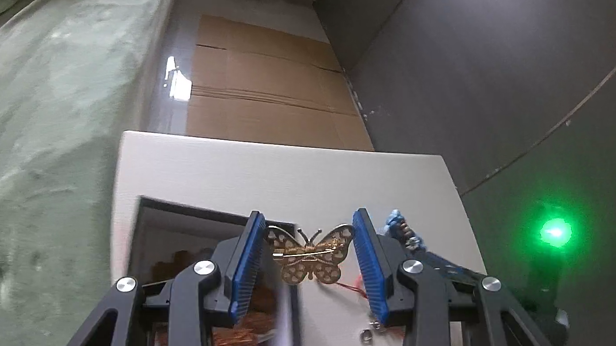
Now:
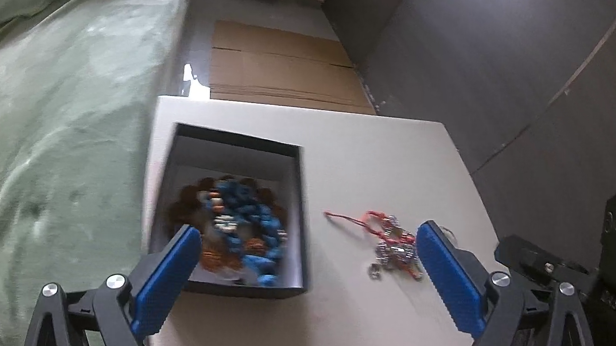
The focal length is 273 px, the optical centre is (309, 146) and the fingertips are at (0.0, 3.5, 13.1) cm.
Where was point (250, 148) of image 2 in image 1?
[226, 222]
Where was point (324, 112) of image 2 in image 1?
[313, 150]
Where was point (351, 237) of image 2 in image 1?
[343, 303]
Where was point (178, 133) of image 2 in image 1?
[142, 205]
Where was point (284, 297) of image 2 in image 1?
out of view
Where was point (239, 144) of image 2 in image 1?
[212, 219]
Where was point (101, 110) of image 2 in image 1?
[58, 149]
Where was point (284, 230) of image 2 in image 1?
[276, 320]
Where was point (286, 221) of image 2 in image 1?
[278, 309]
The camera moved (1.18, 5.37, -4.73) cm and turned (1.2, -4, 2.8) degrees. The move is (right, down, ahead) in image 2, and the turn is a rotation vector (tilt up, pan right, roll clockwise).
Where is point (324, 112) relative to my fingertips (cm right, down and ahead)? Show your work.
Match in image 1: (313, 150)
Lens distortion: small
Without the rotation = (313, 150) rotated by (-1.2, 4, -2.8) degrees = (332, 155)
Parallax in y = 155 - 112 = 43 px
Pixels from centre = 155 - 146 = 9 px
Depth = (focal length × move down - pixels from centre × move ahead) / parallax = (273 × 5.37 - 9 × (-4.73)) / 43 = (1466.01 - (-42.57)) / 43 = 1508.58 / 43 = 35.1 cm
Right of the camera = (x - centre x) × depth / focal length = (324 - 309) × 35.1 / 273 = 1.9 cm
Down from the camera = (y - centre y) × depth / focal length = (112 - 146) × 35.1 / 273 = -4.4 cm
From the fingertips = (right, down, depth) - fingertips = (1.9, -4.4, 35.1) - (0.0, 3.5, 13.1) = (1.9, -7.9, 22.0) cm
Between the fingers? no
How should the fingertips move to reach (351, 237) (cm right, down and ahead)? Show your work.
Match in image 1: (343, 303)
Lens distortion: too large to triangulate
Depth ≈ 25.5 cm
Right of the camera ≈ 4.1 cm
Down from the camera ≈ 9.0 cm
From the fingertips = (right, down, depth) - fingertips = (4.1, 9.0, 25.5) - (0.0, 3.5, 13.1) = (4.1, 5.5, 12.4) cm
Between the fingers? no
